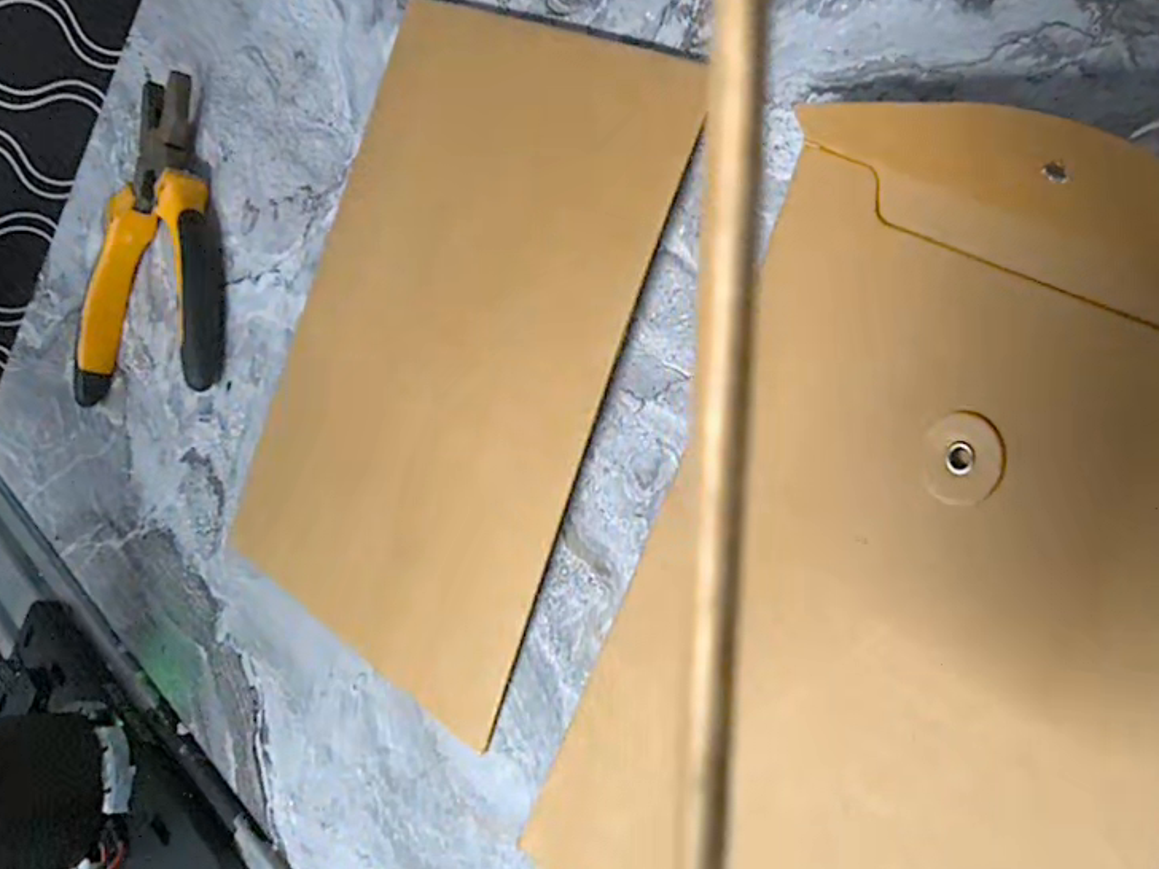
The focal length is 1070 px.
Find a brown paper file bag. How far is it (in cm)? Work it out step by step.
Location: (526, 148)
Endpoints: (353, 648), (567, 28)
Apparent span = √((567 − 353)² + (648 − 28)²) = 656 px
Real span ≈ 23.7 cm
Depth = focal length × real span / apparent span = 1070 × 23.7 / 656 = 38.7 cm
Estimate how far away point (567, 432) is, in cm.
37.5
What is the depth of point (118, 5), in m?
0.656
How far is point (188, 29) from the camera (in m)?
0.568
